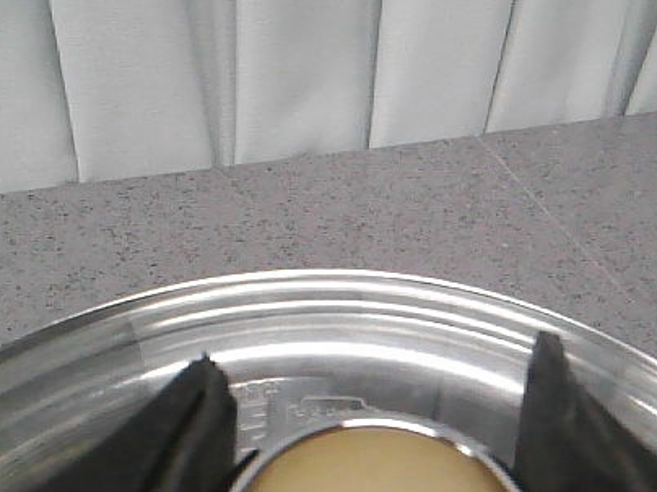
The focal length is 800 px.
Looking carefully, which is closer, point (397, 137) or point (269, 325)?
point (269, 325)

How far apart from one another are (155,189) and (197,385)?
0.401m

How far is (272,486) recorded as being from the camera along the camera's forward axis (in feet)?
0.328

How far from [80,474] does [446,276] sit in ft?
1.210

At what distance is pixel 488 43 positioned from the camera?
531 mm

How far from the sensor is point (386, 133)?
1.812 ft

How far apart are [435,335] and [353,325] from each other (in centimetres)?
2.2

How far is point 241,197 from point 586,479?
1.361ft

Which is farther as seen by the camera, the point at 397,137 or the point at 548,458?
the point at 397,137

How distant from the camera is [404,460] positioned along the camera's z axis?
0.103 meters

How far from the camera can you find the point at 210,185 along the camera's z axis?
504 millimetres

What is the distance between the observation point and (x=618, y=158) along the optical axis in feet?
1.839

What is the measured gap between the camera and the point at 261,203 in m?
0.492

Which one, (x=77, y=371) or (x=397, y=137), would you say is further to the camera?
(x=397, y=137)

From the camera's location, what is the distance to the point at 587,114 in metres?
0.608

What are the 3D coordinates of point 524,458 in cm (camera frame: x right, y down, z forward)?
(2.9, 3.2, 11.8)

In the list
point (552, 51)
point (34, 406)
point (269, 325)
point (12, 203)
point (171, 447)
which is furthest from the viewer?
point (552, 51)

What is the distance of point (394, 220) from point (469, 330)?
27.8 cm

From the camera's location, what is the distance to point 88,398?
187 millimetres

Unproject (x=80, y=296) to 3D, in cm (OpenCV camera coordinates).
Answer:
(-12.5, 2.5, 41.6)

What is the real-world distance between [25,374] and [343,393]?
7.4 cm

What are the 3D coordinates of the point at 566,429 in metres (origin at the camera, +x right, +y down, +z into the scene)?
(0.031, 0.024, 0.102)

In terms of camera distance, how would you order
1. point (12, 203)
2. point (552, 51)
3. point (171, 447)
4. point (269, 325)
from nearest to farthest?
point (171, 447), point (269, 325), point (12, 203), point (552, 51)
